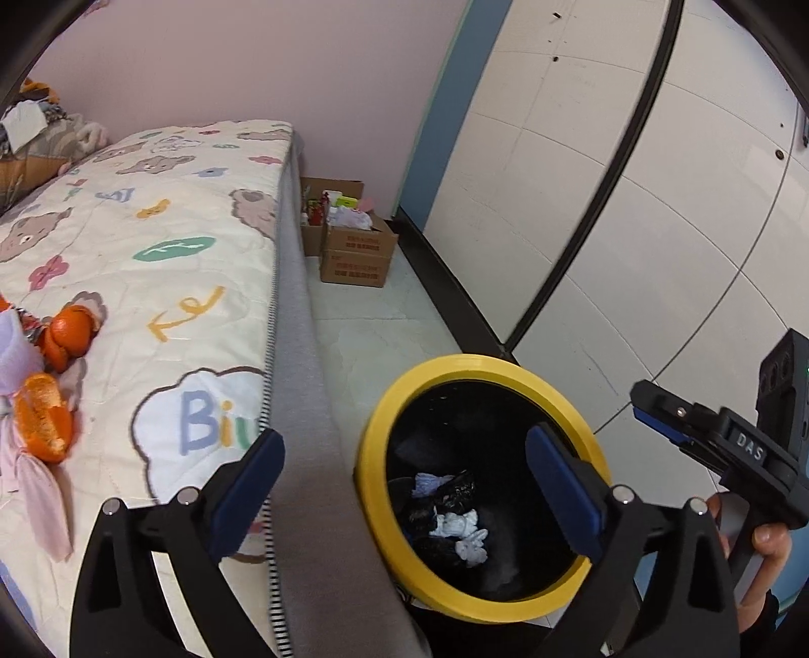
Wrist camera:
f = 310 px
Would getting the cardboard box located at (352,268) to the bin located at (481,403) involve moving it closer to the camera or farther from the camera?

closer

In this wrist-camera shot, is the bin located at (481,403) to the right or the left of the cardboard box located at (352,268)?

right

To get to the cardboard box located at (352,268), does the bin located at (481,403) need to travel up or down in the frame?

up

